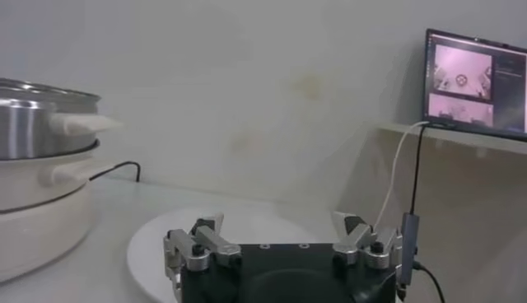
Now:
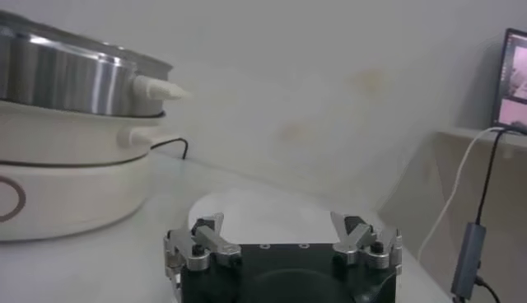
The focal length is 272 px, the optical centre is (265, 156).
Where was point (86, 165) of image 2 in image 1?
[9, 210]
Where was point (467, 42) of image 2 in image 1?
[394, 44]
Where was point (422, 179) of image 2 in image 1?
[371, 174]
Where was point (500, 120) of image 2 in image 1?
[429, 113]
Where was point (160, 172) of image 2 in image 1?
[112, 198]
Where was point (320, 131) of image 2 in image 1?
[270, 139]
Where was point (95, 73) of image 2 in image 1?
[10, 119]
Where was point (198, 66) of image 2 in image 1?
[142, 87]
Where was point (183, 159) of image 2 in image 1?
[136, 181]
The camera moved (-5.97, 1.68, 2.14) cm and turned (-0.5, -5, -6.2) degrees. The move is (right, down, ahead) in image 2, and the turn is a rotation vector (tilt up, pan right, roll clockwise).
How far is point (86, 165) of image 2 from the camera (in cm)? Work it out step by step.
Same point in image 1: (9, 210)
Lens distortion: small
With the camera's turn undone = (9, 210) rotated by (0.5, 5, 6.2) degrees = (47, 179)
Disparity in x = 47 − 86 = -39 px
Pixels from centre = 47 − 265 = -218 px
Depth = (focal length × move right − pixels from centre × move ahead) ÷ disparity = (272 × (-5.97) − (-218) × 2.14) ÷ (-39) = (-1623.84 − (-466.52)) ÷ (-39) = -1157.32 ÷ (-39) = 29.7 cm
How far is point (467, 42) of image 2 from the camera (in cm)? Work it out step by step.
Same point in image 1: (394, 44)
Lens distortion: small
With the camera's turn undone = (394, 44) rotated by (0.5, 5, 6.2) degrees = (437, 52)
Disparity in x = 437 − 467 = -30 px
Pixels from centre = 437 − 265 = 172 px
Depth = (focal length × move right − pixels from centre × move ahead) ÷ disparity = (272 × (-5.97) − 172 × 2.14) ÷ (-30) = (-1623.84 − 368.08) ÷ (-30) = -1991.92 ÷ (-30) = 66.4 cm
